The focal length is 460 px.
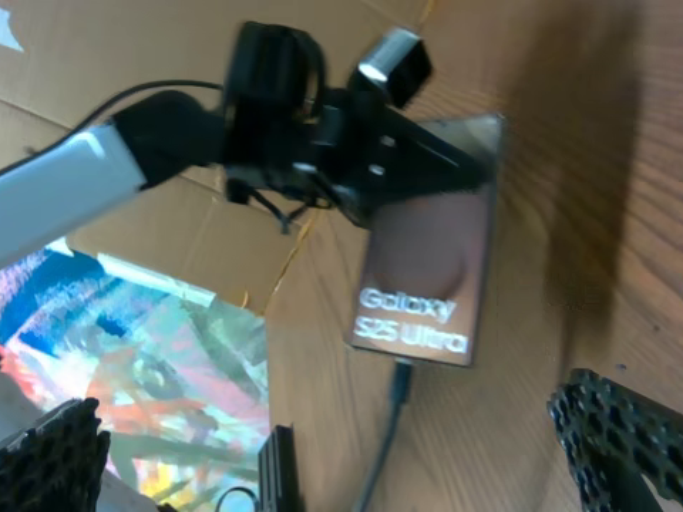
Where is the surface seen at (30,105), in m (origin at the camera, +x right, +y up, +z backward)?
(-0.503, 0.243, -0.708)

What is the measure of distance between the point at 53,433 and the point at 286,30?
1.118ft

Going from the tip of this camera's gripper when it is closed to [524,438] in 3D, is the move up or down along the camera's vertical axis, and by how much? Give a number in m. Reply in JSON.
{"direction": "down", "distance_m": 0.078}

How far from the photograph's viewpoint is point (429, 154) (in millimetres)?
290

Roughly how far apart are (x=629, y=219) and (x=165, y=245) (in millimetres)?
755

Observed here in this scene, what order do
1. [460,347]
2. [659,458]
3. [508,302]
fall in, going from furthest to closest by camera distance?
[508,302] → [460,347] → [659,458]

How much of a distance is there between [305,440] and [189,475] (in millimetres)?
785

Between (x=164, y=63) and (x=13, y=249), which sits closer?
(x=13, y=249)

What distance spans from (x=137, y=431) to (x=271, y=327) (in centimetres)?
50.8

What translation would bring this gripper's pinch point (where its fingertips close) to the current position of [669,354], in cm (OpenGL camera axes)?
(16.8, -1.4, -14.2)

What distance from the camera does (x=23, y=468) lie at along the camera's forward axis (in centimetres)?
6.7

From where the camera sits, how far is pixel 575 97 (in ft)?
1.189

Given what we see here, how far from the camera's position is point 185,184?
801 mm

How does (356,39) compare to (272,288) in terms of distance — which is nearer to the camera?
(356,39)

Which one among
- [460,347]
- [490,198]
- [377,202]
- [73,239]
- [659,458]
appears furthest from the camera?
[73,239]

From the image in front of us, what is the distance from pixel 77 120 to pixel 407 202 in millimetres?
669

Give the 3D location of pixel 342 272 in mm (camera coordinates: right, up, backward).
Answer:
(0, -23, -643)

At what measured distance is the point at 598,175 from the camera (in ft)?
1.039

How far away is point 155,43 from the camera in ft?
2.283

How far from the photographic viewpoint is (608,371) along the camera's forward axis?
0.852ft

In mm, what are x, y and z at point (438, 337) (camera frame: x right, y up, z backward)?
(55, -46, -265)

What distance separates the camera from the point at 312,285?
73.3 centimetres

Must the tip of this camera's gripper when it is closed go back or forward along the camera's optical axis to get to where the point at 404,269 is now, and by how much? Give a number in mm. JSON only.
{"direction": "forward", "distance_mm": 194}

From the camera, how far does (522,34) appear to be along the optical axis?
462 mm

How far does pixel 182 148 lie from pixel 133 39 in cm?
49.8

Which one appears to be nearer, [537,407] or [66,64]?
[537,407]

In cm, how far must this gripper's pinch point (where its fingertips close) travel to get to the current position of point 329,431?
44.6
